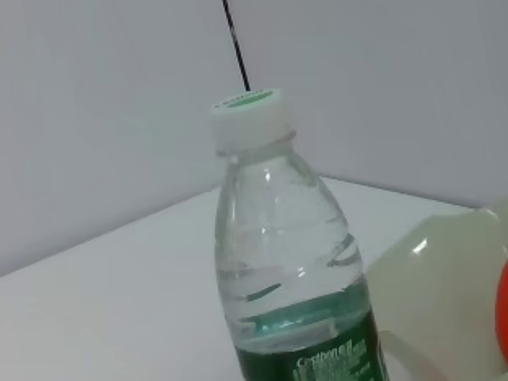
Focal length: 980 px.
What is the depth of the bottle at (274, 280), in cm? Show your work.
Actual span ≈ 5.8 cm
Opposite edges: (220, 293), (361, 261)
Apparent span = sqrt((361 - 220)^2 + (293 - 261)^2) = 145 px
Depth = focal length * actual span / apparent span = 980 * 5.8 / 145 = 39.2 cm
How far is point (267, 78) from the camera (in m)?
0.923
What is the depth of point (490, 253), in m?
0.548
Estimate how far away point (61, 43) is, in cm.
86.3
